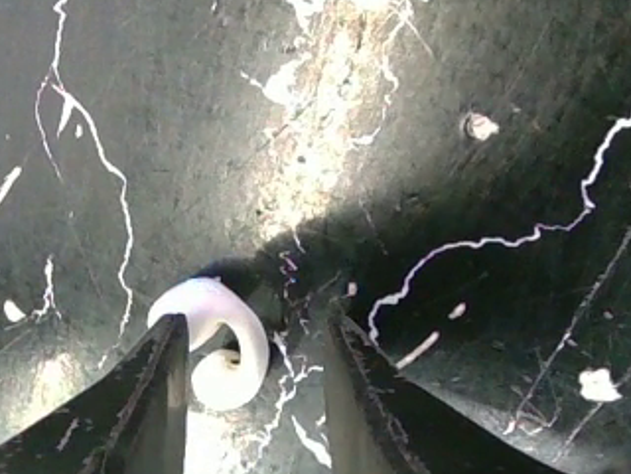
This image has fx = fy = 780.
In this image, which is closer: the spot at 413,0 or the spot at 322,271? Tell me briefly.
The spot at 413,0 sits closer.
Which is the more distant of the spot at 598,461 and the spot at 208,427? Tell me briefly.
The spot at 208,427 is the more distant one.
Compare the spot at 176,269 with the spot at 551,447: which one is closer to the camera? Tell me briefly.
Pretty sure it's the spot at 551,447.
